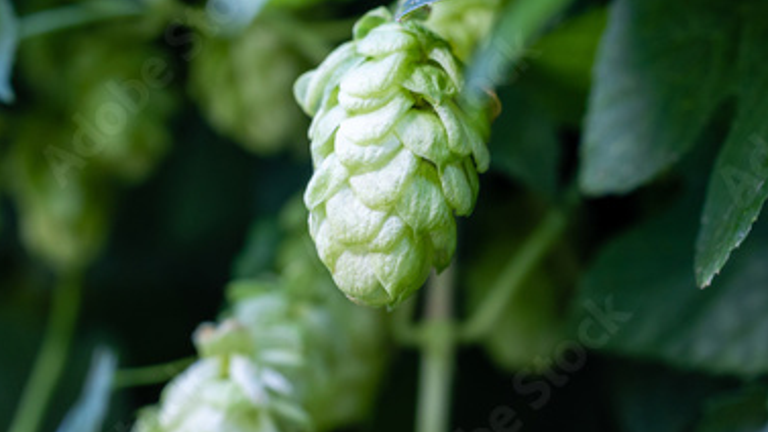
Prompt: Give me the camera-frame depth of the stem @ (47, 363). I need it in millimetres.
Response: 393 millimetres.

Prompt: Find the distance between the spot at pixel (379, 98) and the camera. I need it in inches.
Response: Close to 8.7 inches.

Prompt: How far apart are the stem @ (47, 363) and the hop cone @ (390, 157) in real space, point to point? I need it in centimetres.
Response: About 19.9 centimetres, straight-line.

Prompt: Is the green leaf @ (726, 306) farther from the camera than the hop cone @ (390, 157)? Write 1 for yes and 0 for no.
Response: 1

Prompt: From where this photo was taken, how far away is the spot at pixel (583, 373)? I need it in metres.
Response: Its depth is about 0.351 metres.

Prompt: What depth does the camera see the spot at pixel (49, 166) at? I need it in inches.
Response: Roughly 14.6 inches.

